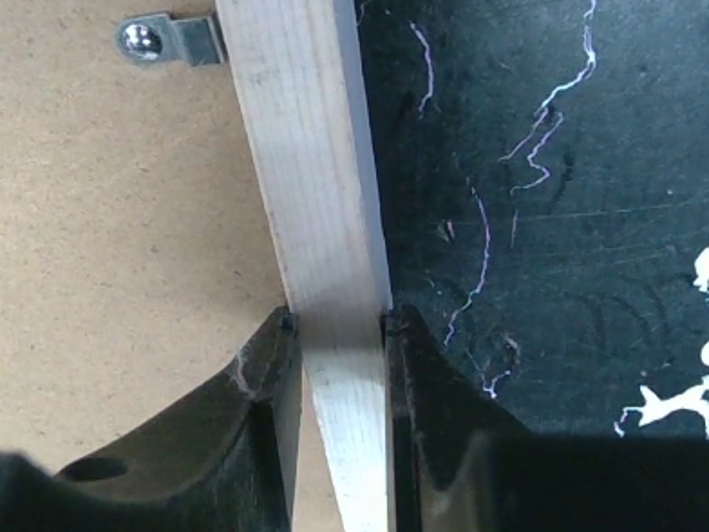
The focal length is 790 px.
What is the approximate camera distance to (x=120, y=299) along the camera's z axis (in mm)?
164

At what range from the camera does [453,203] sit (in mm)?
144

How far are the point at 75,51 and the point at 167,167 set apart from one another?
2.5 centimetres

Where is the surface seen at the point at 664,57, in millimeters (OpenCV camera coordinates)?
(49, -33, 121)

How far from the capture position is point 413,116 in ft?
0.43

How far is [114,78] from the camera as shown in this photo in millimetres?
128

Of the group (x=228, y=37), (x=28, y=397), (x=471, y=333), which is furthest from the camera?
(x=28, y=397)

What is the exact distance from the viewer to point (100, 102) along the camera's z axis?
13.2 cm

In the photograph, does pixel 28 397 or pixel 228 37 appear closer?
pixel 228 37

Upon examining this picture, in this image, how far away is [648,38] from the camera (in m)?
0.12

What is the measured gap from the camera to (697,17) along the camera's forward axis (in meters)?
0.12

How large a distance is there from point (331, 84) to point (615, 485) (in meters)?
0.09

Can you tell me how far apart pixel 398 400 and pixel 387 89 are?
0.179 ft

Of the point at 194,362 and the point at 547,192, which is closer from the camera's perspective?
the point at 547,192

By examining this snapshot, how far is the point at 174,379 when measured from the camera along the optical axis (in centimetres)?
18.1

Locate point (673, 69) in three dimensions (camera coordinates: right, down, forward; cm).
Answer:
(5.1, -3.2, 12.2)

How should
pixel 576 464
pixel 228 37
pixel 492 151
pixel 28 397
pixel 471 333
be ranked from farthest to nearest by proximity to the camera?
pixel 28 397 → pixel 471 333 → pixel 492 151 → pixel 228 37 → pixel 576 464

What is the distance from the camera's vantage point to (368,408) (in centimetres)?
16.0

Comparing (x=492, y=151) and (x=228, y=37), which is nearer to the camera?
(x=228, y=37)

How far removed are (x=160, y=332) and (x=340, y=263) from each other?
0.176 feet

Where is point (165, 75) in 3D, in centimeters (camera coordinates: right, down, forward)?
(-3.1, -3.1, 12.8)

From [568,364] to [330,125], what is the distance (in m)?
0.08

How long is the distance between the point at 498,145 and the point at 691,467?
10.6 centimetres
